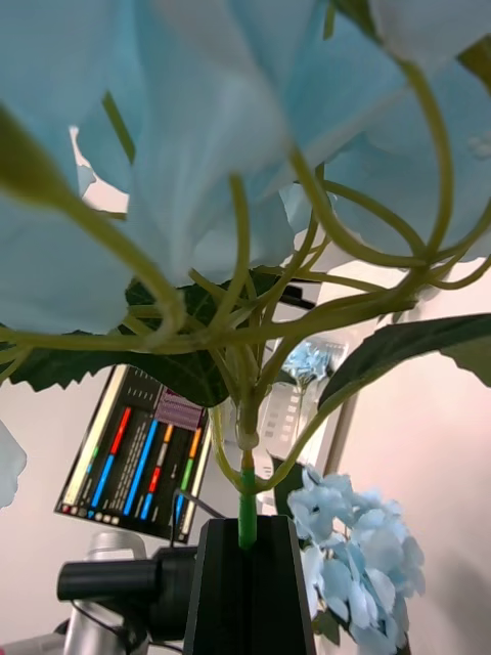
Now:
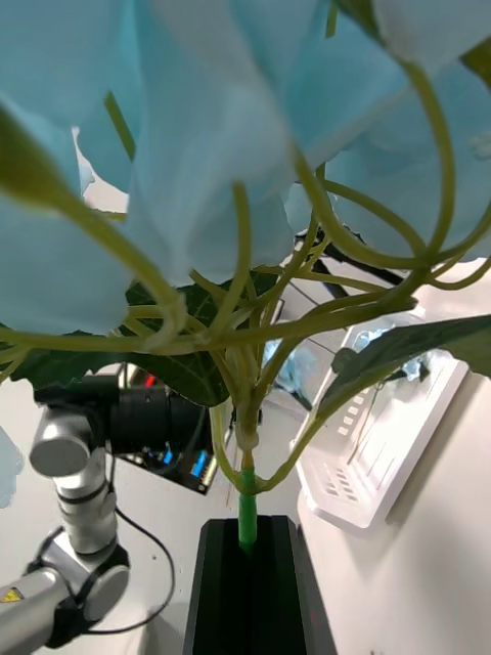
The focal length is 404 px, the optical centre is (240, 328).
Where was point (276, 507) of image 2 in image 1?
hidden
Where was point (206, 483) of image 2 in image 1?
[185, 531]
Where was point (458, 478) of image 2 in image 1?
[358, 443]
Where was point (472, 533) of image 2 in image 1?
[369, 479]
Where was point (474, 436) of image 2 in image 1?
[364, 409]
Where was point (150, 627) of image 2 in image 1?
out of view
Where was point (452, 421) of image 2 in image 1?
[351, 403]
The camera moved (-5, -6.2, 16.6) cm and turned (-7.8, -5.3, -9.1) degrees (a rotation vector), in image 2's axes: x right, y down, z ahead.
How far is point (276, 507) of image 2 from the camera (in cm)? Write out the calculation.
Same point in image 1: hidden, so can't triangulate
Depth by eye ≈ 250.2 cm
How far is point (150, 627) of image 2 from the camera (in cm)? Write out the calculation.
Same point in image 1: out of view, so can't triangulate
Depth by eye ≈ 264.1 cm
